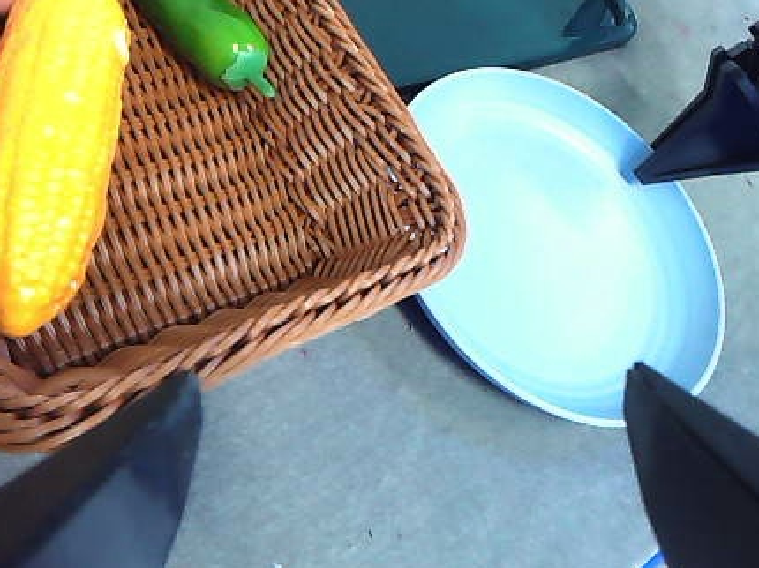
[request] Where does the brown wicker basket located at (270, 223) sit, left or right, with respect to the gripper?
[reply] I'm going with left.
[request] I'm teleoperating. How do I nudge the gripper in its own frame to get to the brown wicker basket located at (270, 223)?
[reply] Move 0.064 metres left, 0.061 metres down and 0.214 metres forward.
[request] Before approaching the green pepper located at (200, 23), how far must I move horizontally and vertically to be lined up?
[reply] Correction is 0.092 metres left and 0.021 metres up.
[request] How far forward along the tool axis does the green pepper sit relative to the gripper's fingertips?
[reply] 0.238 metres along the approach axis.
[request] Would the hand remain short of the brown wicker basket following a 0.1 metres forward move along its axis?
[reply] Yes.
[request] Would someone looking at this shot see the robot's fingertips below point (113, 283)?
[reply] Yes.
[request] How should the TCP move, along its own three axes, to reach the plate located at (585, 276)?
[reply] In the gripper's own frame, the offset from the fingertips to the plate located at (585, 276) is 0.088 metres right, 0.116 metres down and 0.276 metres forward.
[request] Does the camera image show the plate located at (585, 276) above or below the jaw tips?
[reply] The plate located at (585, 276) appears above the jaw tips in the camera image.
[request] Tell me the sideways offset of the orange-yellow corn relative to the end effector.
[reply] Looks like 0.125 metres left.
